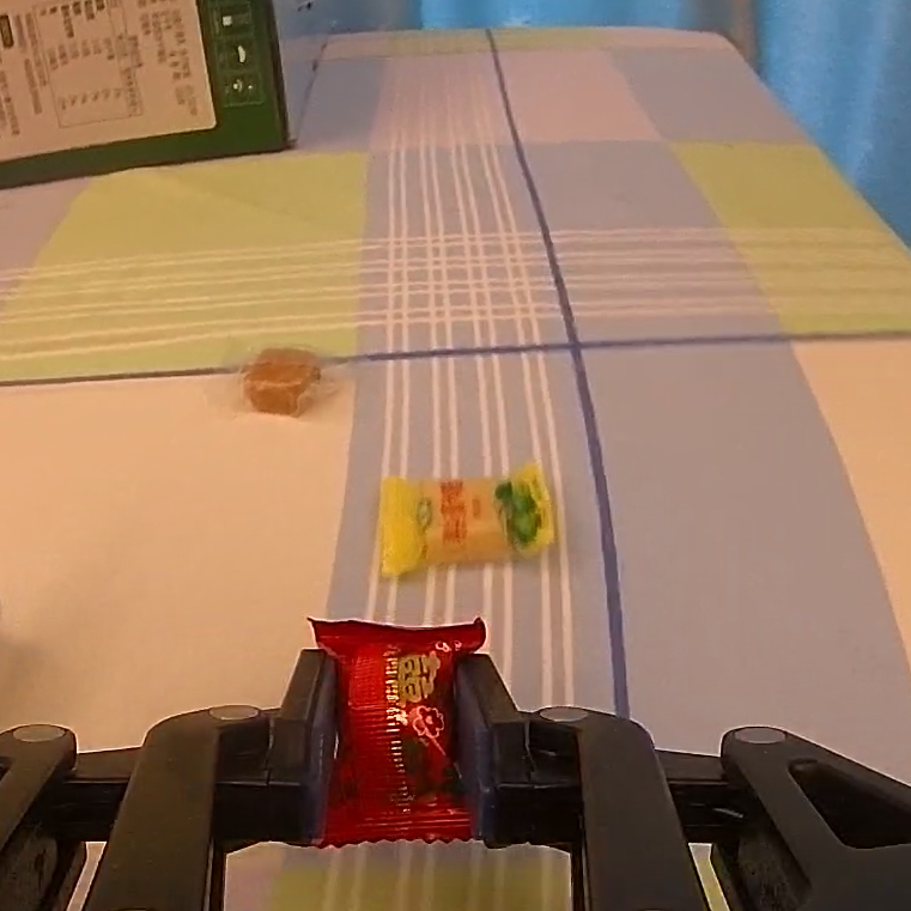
Which way, left or right, should the green box @ column 97, row 68 be dragged across the image to reach the red wrapped candy @ column 396, row 733?

right

I'm curious, is the yellow candy @ column 467, row 526 wider than 1cm? Return a boolean.

true

Tell me whether the green box @ column 97, row 68 has to head closer to the camera or farther from the camera to reach the yellow candy @ column 467, row 526.

closer

Express, in the camera's frame, the shift needed to bring the red wrapped candy @ column 396, row 733 to the location of the yellow candy @ column 467, row 526: left/right, up/down, forward/back. (Unit: cm) Positive means right and down and forward.

(2, -2, 10)

In the image, does the yellow candy @ column 467, row 526 appear up or down from the green box @ column 97, row 68?

down

